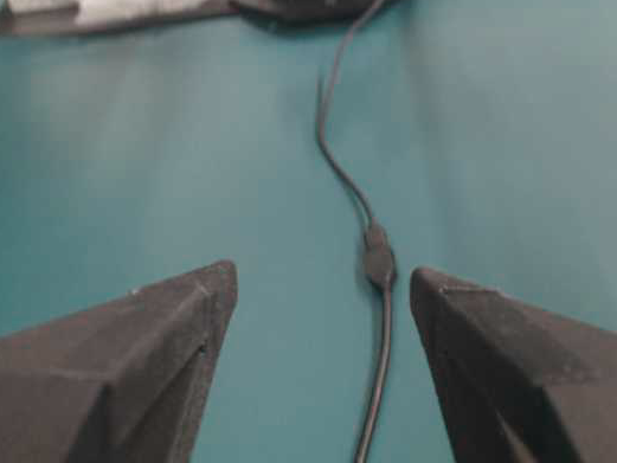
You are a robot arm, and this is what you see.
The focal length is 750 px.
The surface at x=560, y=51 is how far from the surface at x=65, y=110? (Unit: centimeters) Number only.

43.3

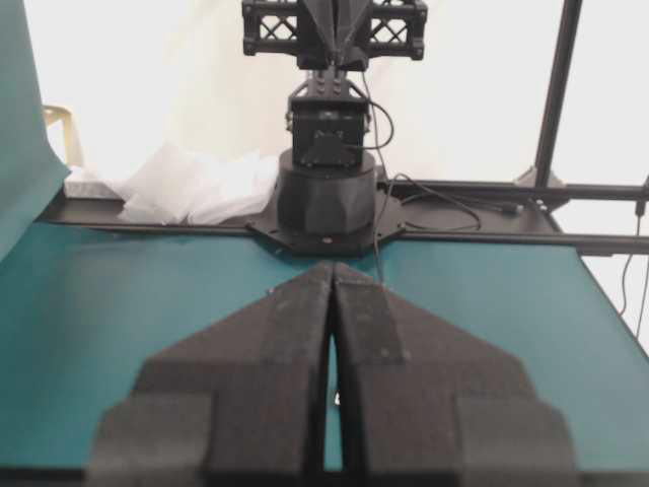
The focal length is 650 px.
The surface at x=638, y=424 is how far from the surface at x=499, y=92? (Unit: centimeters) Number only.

111.0

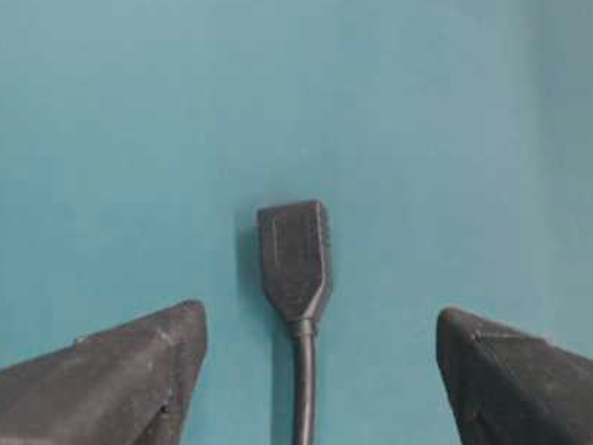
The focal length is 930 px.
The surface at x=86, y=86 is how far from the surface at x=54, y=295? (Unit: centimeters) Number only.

6.6

